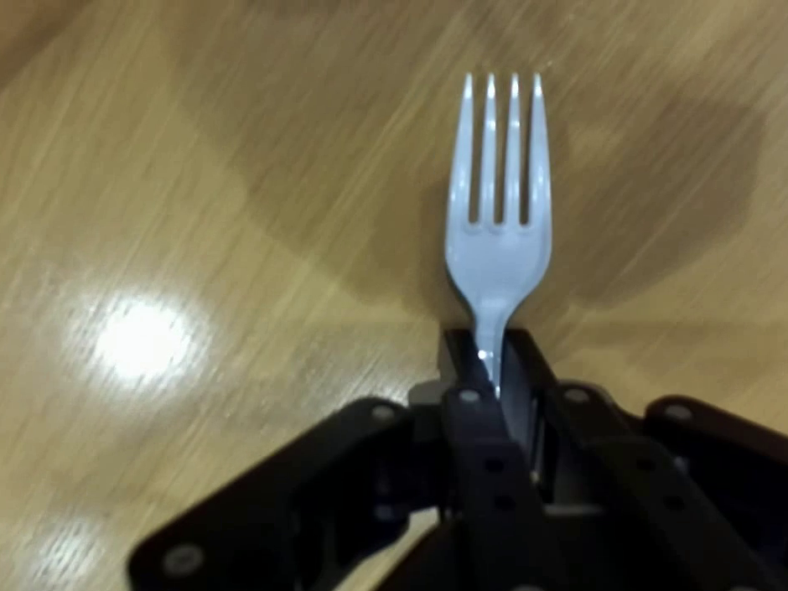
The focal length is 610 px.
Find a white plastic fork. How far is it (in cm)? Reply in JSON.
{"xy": [499, 256], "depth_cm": 16.3}
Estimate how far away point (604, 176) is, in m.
0.17
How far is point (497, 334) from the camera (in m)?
0.17
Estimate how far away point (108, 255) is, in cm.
17.4
